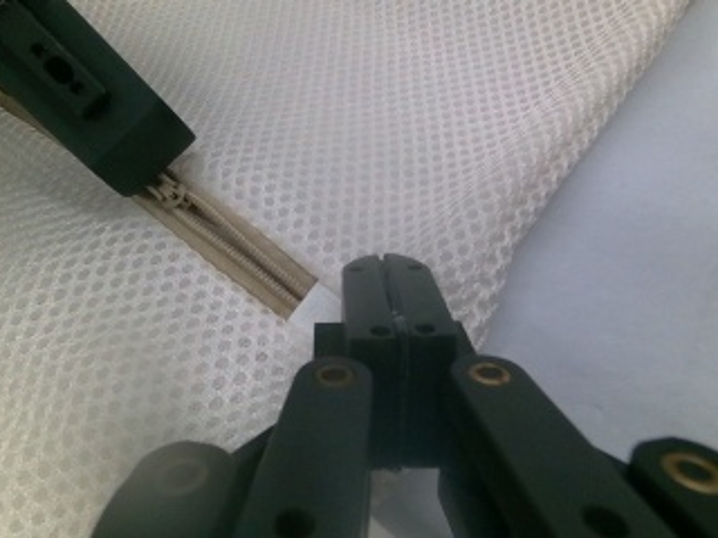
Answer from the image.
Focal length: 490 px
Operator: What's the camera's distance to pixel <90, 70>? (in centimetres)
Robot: 10.2 cm
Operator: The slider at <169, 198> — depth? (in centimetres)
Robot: 10.7 cm
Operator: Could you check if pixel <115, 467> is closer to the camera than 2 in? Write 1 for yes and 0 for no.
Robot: 0
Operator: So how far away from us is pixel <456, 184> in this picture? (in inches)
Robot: 4.6 in
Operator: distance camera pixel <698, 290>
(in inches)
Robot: 4.8 in
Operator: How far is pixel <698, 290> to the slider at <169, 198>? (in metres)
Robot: 0.128 m
